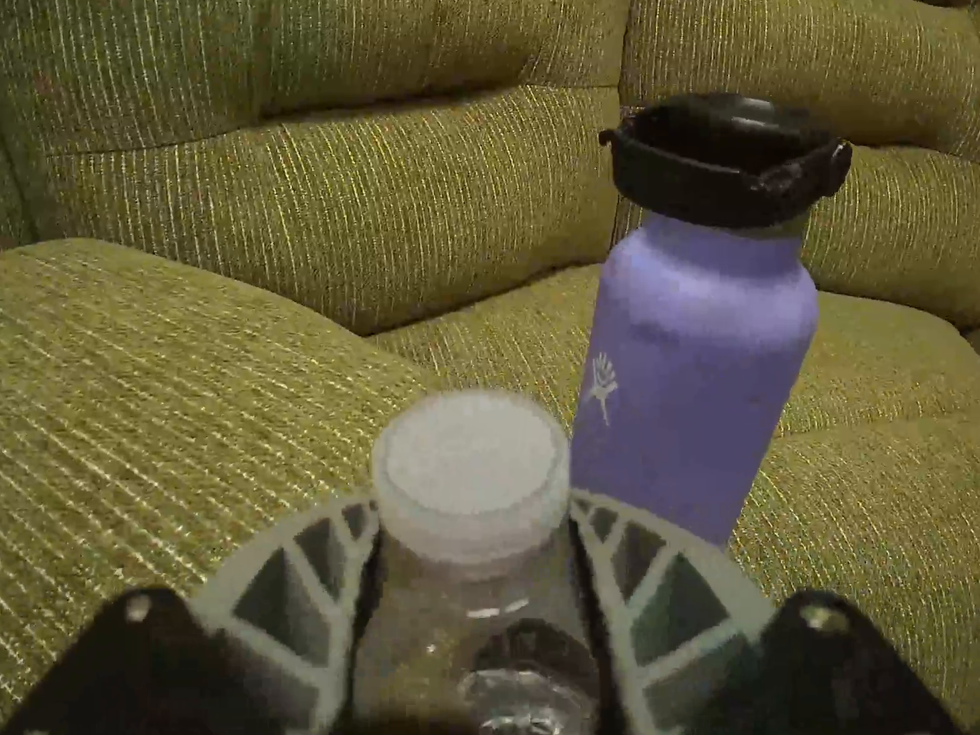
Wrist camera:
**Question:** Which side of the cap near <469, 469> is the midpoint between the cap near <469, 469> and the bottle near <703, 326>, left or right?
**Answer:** right

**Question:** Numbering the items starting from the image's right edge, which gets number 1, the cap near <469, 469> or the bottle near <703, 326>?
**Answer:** the bottle

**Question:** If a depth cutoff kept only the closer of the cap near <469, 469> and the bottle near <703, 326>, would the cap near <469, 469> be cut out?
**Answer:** no

